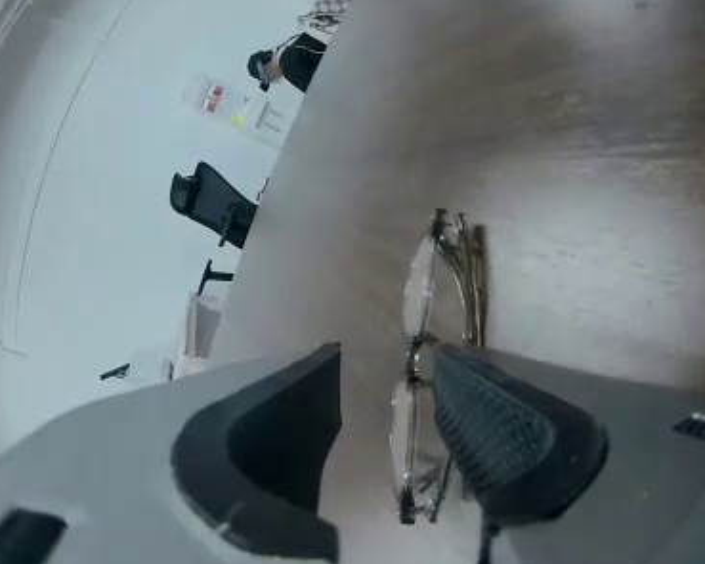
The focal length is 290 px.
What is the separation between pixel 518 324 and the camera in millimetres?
120

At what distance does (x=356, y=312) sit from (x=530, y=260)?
0.454ft

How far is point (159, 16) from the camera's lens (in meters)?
1.399

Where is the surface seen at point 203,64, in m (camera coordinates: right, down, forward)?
(-1.201, -1.568, 1.680)

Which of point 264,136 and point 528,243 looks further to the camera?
point 264,136

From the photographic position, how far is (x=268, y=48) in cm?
180.1

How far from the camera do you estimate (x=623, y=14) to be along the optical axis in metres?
0.067

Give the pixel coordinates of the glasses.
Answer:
(419,297)

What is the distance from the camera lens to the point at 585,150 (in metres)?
0.096

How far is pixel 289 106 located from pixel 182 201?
104.9cm

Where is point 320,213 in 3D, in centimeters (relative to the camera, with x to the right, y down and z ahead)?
(-3.8, -7.8, 32.7)

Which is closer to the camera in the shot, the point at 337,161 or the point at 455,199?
the point at 455,199

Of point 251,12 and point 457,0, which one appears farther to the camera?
point 251,12

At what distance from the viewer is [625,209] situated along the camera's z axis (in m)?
0.083

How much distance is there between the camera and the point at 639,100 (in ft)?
0.236

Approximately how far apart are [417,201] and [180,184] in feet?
5.960

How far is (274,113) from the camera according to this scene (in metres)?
1.875

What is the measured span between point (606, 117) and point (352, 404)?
0.757 ft
